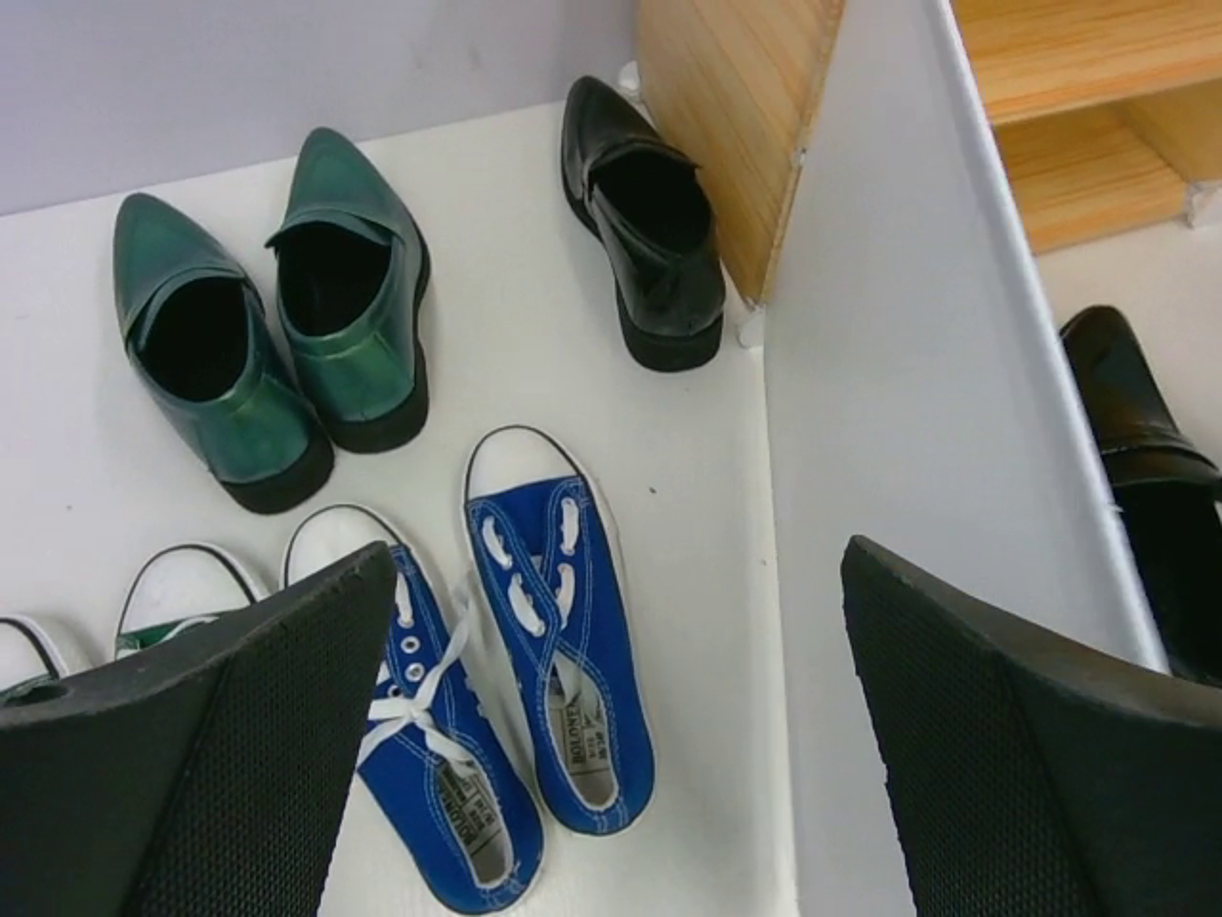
If the blue canvas sneaker at pixel (434, 765) were slid to the black dress shoe at pixel (634, 191), which way would it move in the image, down or up?

Up.

If the blue canvas sneaker at pixel (434, 765) stays put, which way does the black dress shoe at pixel (634, 191) go to reach it, right or left?

Left.

From the camera's view, to reach the wood-grain shelf board at pixel (1045, 56), which way must the black dress shoe at pixel (634, 191) travel horizontally?

Right.

In the image, should the blue canvas sneaker at pixel (434, 765) move up or down to reach the wood-grain shelf board at pixel (1045, 56)?

Up.

